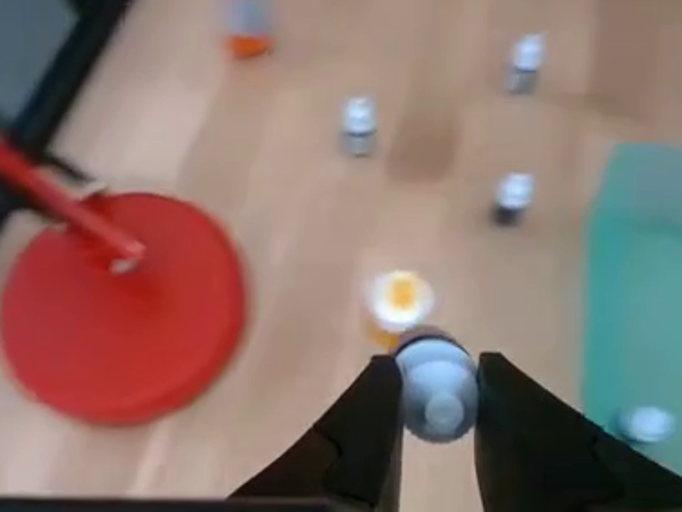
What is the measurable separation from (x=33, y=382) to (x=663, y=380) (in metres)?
0.365

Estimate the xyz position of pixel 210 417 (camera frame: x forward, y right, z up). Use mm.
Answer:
(337, -74, -92)

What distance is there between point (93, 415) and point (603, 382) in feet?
0.969

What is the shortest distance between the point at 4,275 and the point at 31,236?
29 mm

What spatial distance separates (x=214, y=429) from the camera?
1.094 ft

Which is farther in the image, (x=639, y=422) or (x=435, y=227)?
(x=435, y=227)

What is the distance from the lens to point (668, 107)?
448mm

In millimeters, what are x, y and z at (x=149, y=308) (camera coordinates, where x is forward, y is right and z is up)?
(338, -108, -30)

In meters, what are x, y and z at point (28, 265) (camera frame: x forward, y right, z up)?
(0.349, -0.181, -0.005)

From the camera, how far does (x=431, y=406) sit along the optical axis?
9.4 centimetres

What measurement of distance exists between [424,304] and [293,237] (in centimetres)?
14.3

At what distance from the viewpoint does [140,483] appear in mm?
319

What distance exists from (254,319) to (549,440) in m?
0.307

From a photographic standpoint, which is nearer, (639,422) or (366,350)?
(639,422)

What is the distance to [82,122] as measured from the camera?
428 mm

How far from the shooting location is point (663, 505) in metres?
0.050

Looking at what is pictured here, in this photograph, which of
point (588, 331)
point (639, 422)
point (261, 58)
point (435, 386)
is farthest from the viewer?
point (261, 58)

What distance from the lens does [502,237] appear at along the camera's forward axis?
0.393 meters

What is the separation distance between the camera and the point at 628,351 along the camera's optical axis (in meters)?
0.356

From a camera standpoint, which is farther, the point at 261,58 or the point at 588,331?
the point at 261,58

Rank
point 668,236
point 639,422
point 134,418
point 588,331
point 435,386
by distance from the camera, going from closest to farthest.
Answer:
point 435,386, point 639,422, point 134,418, point 588,331, point 668,236

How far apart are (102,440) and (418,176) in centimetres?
26.0

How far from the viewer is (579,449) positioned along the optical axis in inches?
2.50
